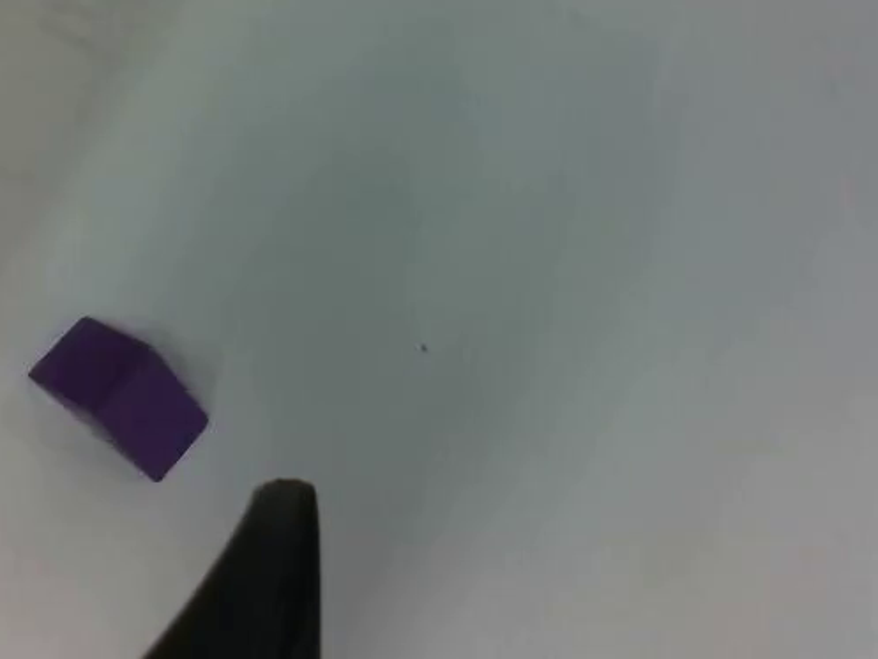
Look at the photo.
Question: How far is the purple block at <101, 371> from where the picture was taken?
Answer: 14.1 in.

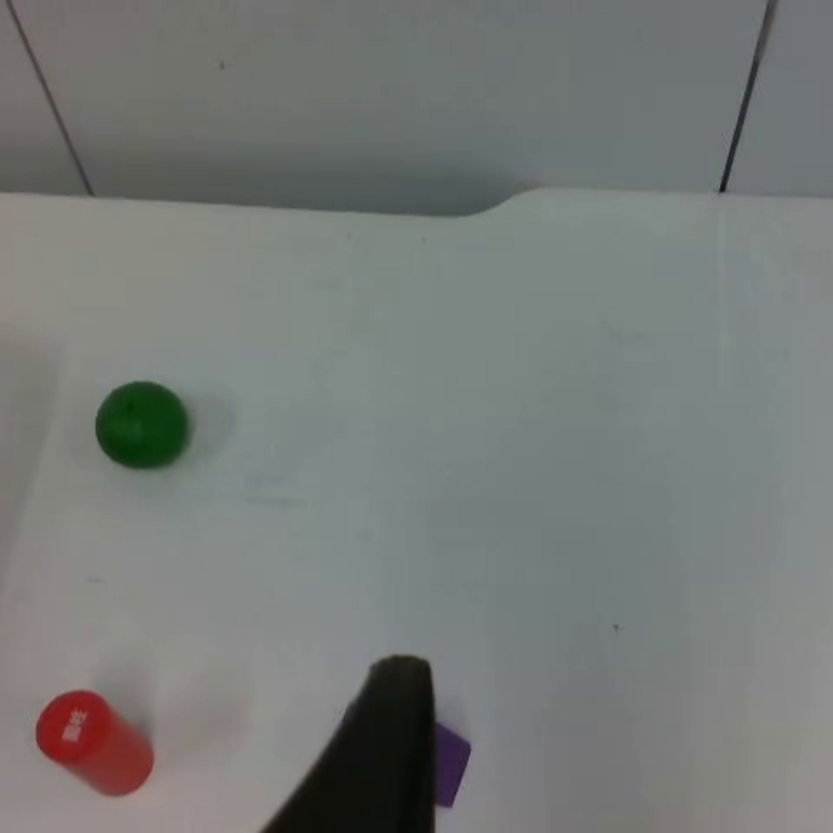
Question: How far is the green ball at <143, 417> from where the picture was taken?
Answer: 20.7 in.

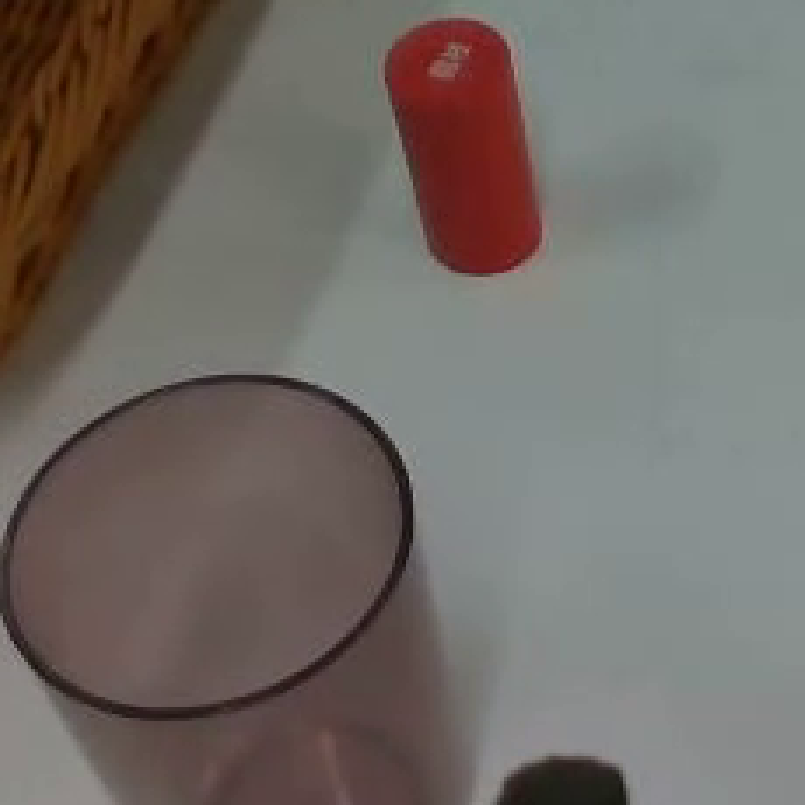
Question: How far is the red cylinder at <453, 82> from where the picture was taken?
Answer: 18.8 in.

